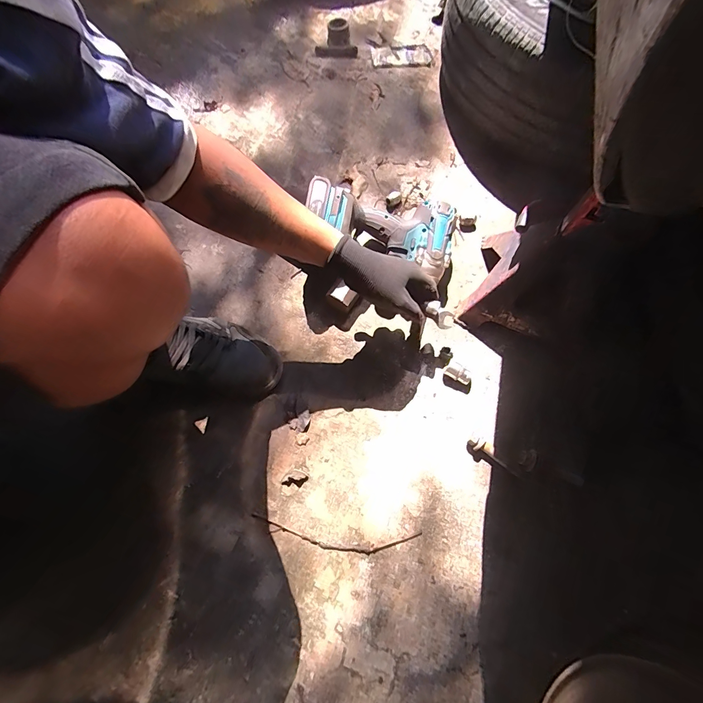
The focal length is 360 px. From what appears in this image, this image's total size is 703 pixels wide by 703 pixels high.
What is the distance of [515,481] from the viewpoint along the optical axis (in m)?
0.495

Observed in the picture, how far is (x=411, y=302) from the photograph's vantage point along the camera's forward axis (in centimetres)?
44.9

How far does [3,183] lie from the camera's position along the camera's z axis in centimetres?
12.9

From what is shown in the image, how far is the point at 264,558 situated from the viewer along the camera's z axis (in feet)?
1.515

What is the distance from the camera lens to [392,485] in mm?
497

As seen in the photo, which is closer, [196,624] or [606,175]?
[606,175]

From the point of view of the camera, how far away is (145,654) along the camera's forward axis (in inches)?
16.77

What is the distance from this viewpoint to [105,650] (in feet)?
1.403

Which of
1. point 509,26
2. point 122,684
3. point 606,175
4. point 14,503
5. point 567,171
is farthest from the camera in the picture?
point 567,171

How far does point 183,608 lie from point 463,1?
39.74 inches

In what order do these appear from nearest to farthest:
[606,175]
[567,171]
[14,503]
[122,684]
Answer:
[606,175] → [122,684] → [14,503] → [567,171]

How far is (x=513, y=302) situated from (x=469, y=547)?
1.128ft

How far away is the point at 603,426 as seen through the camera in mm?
489

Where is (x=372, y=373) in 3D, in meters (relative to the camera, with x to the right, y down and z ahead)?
(0.032, 0.034, 0.550)

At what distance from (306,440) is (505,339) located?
0.341 m

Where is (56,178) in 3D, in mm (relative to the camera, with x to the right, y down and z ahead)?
(-116, -68, 139)

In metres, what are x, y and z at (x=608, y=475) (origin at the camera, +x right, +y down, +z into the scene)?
(0.343, 0.166, 0.473)

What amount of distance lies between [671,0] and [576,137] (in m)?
0.542

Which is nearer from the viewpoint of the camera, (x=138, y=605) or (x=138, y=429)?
(x=138, y=605)

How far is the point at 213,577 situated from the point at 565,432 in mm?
519

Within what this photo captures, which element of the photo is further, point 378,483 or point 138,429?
point 138,429

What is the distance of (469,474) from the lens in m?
0.498

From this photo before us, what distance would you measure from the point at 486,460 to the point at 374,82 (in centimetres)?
79.0
